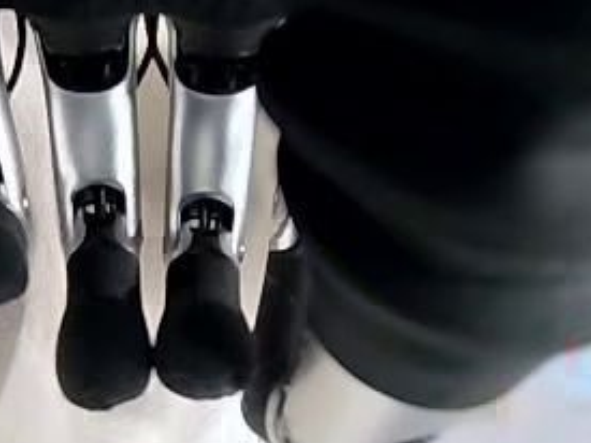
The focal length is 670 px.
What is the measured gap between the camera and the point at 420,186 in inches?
2.26

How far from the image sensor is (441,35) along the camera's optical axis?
0.05 meters

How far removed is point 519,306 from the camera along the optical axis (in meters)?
0.07

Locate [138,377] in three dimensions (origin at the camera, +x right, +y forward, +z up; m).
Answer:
(-0.028, 0.116, -0.028)

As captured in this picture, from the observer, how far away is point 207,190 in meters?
0.13

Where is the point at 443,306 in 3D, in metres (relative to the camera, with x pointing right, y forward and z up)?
(0.014, 0.068, -0.008)

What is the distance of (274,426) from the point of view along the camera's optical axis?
13.5cm

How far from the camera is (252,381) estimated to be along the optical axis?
12.9cm

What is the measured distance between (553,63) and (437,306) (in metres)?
0.03

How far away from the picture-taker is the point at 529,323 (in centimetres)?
6.9

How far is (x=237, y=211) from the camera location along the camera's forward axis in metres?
0.14

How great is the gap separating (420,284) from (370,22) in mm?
25

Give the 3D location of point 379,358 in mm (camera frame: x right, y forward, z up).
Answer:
(10, 82, -17)

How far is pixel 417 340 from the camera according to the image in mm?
74
